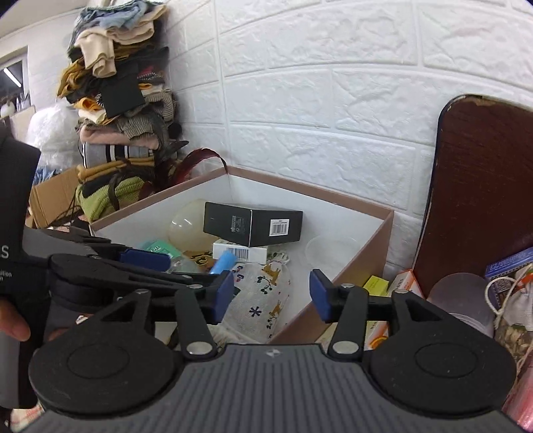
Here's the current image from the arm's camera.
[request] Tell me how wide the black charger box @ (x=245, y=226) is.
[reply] 4.7 cm
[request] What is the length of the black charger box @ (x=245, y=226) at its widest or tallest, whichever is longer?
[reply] 13.6 cm
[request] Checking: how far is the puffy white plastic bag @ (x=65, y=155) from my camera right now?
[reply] 67.1 cm
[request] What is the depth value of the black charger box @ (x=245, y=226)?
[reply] 28.9 cm
